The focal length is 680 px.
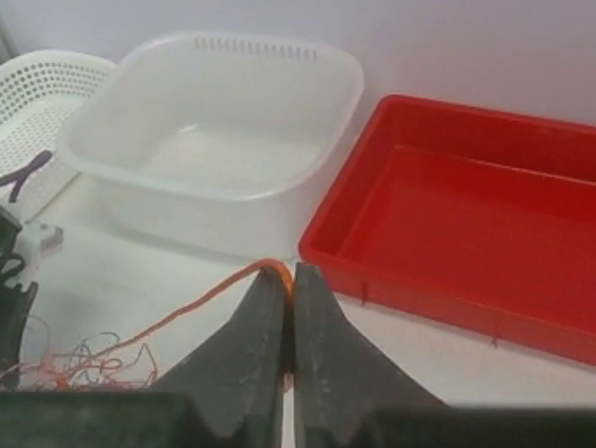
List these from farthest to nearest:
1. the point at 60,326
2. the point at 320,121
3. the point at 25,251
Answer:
the point at 320,121, the point at 60,326, the point at 25,251

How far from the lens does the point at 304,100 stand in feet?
3.053

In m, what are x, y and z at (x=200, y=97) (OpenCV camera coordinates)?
(-0.143, -0.188, 1.000)

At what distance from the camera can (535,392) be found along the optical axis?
68.3 centimetres

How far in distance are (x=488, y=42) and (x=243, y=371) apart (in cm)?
79.0

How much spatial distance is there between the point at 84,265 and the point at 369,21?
1.570ft

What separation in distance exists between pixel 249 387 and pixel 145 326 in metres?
0.746

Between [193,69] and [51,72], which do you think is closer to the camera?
[193,69]

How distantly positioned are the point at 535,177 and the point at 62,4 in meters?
0.744

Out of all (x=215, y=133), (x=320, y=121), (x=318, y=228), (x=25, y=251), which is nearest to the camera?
(x=25, y=251)

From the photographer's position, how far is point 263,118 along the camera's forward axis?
981mm

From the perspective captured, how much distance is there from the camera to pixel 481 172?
0.900 metres

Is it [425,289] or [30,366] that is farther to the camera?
[30,366]

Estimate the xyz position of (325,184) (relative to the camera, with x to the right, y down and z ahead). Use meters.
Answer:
(0.034, -0.046, 0.785)

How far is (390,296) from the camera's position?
74.7 cm

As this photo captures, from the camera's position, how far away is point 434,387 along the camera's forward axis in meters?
0.701

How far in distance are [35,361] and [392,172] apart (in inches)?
19.93

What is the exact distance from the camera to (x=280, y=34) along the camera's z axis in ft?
2.989

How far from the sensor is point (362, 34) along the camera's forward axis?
0.861m

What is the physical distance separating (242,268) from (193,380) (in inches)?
29.96

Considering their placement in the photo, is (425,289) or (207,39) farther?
(207,39)

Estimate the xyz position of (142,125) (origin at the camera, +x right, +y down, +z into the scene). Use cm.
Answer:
(-22.4, -14.4, 98.1)

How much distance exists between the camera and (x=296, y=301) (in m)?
0.117
